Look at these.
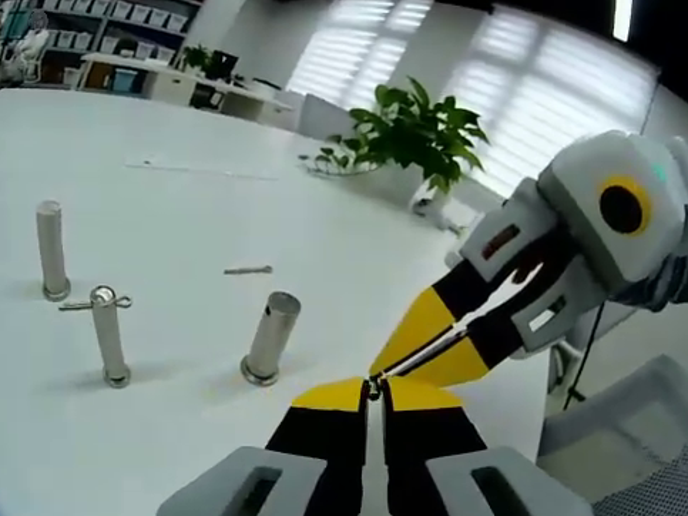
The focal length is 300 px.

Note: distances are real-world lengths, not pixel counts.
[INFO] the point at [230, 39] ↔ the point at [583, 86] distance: 5.06 m
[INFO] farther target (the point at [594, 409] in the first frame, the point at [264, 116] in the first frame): the point at [264, 116] in the first frame
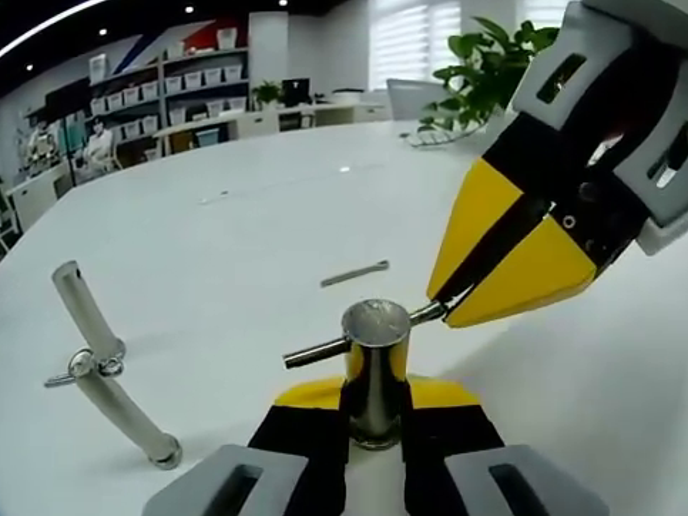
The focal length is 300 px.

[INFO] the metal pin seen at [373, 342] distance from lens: 0.08 m
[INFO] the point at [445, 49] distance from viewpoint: 2.48 m
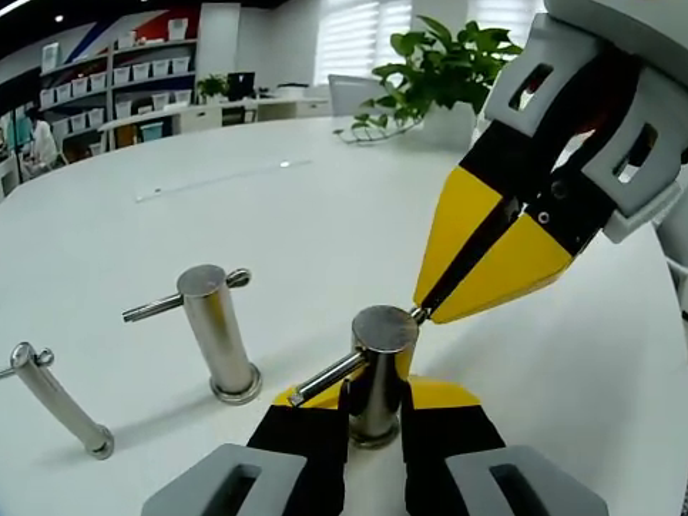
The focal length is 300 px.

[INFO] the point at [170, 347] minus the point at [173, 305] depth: 0.05 m
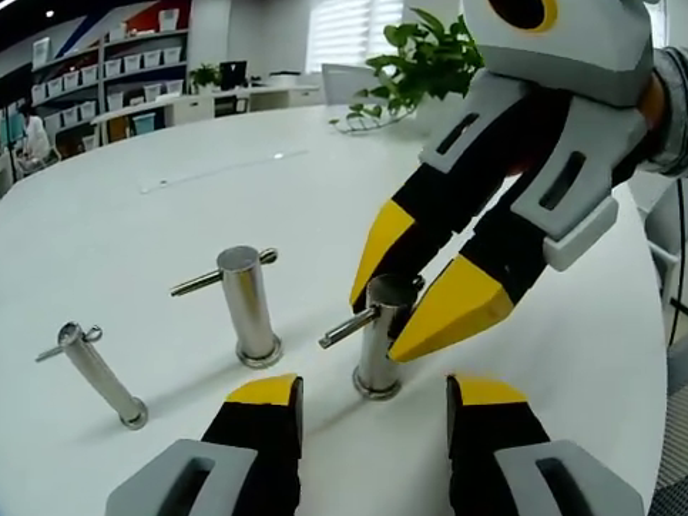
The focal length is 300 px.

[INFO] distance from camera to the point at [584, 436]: 0.10 m
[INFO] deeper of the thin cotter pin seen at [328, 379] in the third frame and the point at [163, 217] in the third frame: the point at [163, 217] in the third frame
